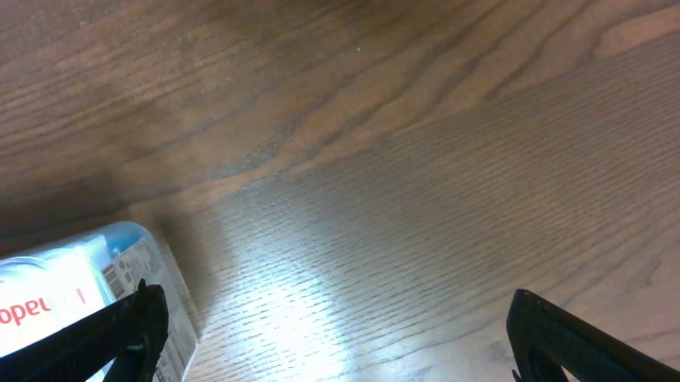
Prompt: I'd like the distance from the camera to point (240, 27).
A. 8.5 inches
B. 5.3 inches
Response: A. 8.5 inches

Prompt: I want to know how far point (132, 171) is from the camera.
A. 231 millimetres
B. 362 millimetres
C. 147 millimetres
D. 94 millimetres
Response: A. 231 millimetres

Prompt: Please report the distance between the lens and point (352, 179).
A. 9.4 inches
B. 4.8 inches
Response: A. 9.4 inches

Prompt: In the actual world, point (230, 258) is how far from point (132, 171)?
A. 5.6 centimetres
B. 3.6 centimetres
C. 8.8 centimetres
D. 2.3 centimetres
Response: C. 8.8 centimetres

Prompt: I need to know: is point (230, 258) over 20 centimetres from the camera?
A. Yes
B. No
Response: A. Yes

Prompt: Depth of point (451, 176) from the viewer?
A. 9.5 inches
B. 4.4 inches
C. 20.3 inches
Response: A. 9.5 inches

